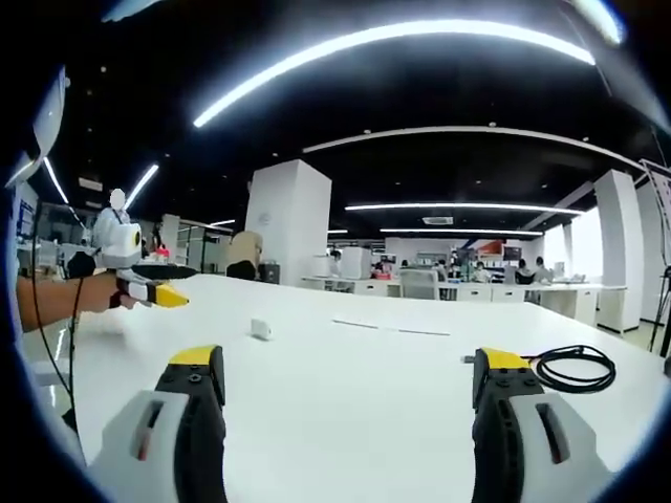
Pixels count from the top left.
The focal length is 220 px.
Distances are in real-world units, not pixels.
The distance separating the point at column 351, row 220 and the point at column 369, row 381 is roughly 5.48 meters.
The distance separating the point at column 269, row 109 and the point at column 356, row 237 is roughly 3.60 meters.
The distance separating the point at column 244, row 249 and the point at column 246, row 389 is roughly 2.53 meters.
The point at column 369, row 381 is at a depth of 0.24 meters.
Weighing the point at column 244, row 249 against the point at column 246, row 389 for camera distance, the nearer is the point at column 246, row 389.
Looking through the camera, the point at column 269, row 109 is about 2.17 meters away.
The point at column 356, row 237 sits 5.28 meters from the camera.
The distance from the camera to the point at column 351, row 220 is 5.62 meters.
